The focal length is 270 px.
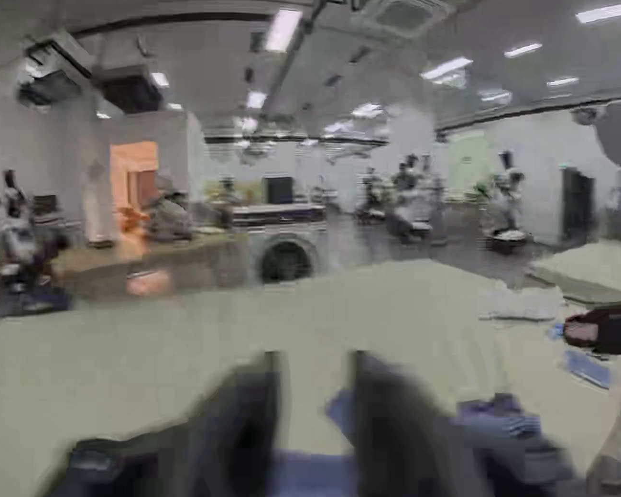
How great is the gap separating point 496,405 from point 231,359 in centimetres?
60.5

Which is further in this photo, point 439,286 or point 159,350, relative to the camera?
point 439,286

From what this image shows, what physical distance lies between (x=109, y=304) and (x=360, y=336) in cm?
99.5

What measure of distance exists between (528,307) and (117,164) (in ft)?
23.838

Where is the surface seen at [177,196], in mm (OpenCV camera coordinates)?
(-729, -277, 1362)

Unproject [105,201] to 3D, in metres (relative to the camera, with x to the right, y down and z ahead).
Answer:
(-4.830, -1.043, 5.193)

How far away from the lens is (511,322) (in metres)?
0.659

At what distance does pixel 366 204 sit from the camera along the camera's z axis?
713.7cm

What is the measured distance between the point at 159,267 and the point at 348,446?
1.037m

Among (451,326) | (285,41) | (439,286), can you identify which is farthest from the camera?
(285,41)

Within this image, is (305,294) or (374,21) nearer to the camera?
(305,294)

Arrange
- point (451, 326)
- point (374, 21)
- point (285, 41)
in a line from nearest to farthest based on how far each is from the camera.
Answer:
point (451, 326) < point (374, 21) < point (285, 41)

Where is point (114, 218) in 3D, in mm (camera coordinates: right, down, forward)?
(-4675, -659, 5373)

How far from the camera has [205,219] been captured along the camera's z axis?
6322 millimetres

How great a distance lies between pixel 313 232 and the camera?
67.92 inches

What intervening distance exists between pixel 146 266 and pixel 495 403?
4.093 ft

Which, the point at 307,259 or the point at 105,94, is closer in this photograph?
the point at 307,259

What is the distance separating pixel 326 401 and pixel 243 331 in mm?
374

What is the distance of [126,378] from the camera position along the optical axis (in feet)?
1.661

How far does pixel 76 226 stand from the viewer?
428.5cm

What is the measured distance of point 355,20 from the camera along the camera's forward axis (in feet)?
9.040

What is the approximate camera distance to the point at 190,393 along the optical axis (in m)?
0.496

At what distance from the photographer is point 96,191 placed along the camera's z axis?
194.31 inches
